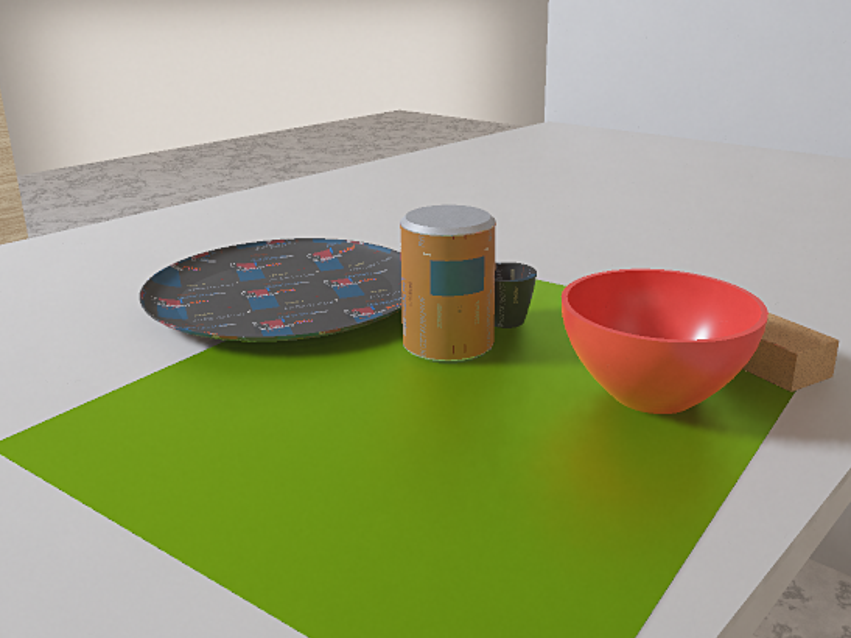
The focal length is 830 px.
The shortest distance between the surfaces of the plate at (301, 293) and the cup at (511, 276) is 5.6 cm.
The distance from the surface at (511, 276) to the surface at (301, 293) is 20.0 cm.
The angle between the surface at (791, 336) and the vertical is 90°.
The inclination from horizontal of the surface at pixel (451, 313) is 90°.
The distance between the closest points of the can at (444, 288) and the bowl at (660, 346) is 6.4 cm.
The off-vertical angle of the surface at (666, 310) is 24°.
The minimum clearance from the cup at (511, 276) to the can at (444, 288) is 1.0 cm.
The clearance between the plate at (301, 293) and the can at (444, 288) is 1.8 cm.
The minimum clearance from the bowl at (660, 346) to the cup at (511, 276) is 7.5 cm.
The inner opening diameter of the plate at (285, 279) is 26.0 cm.
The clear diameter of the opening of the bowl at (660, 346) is 12.8 cm.
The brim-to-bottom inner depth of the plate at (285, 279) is 1.4 cm.
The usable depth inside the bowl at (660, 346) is 6.6 cm.
